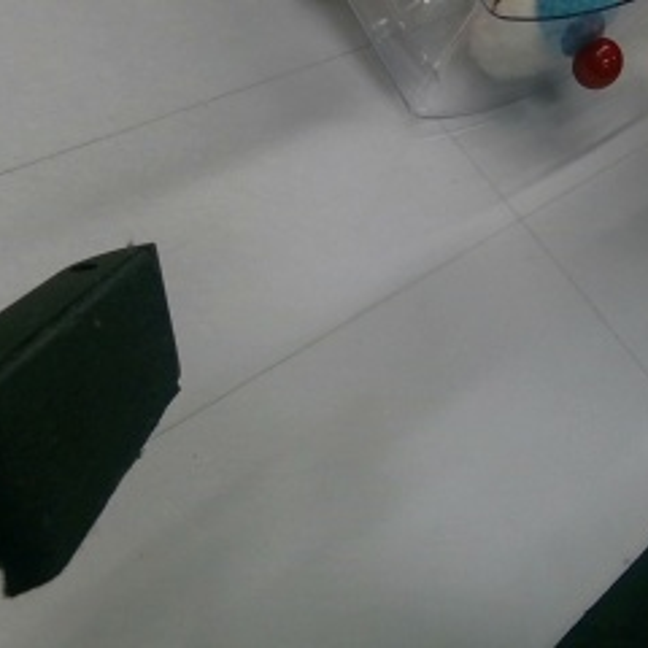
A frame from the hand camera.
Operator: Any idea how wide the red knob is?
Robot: 17mm
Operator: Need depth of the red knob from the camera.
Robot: 201mm
